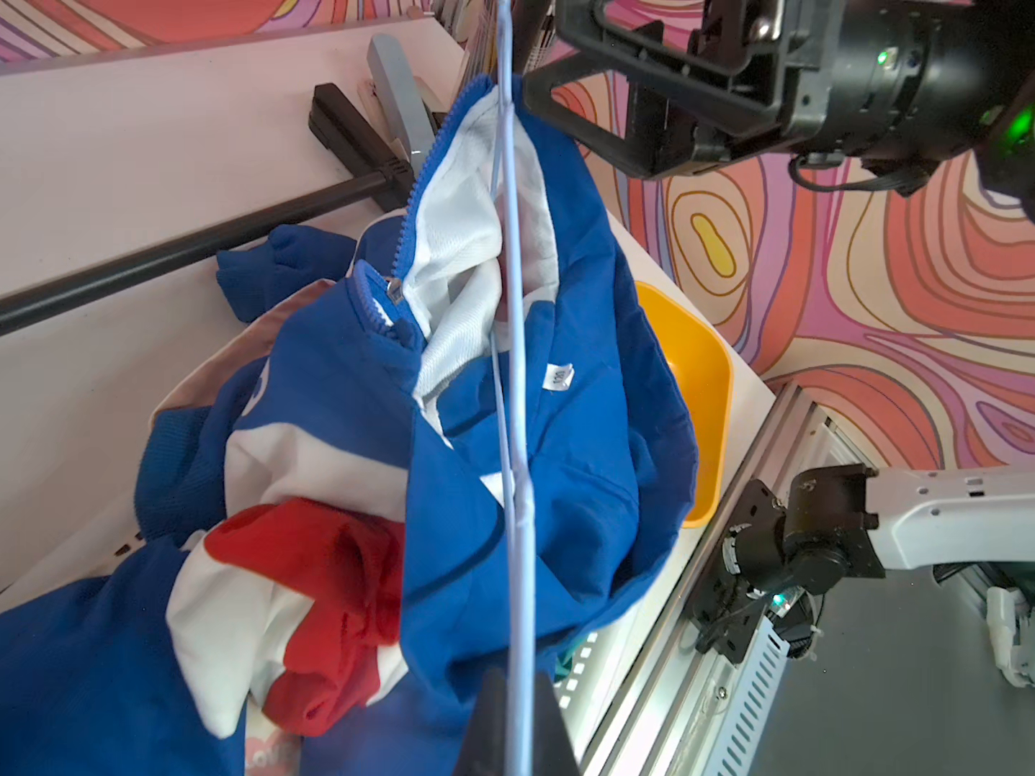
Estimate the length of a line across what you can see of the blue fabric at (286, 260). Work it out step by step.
Actual size: about 10.6 cm
Endpoints: (223, 292), (340, 235)
Size in pixels = sqrt((340 - 223)^2 + (292 - 235)^2) = 130 px
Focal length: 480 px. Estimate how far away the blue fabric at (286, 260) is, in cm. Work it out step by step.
Distance = focal length * actual size / size in pixels = 480 * 10.6 / 130 = 39.1 cm
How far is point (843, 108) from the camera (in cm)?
20.4
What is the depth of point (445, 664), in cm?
16.3
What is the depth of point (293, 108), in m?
0.522
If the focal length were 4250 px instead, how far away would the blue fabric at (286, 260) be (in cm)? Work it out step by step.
Distance = focal length * actual size / size in pixels = 4250 * 10.6 / 130 = 346.5 cm
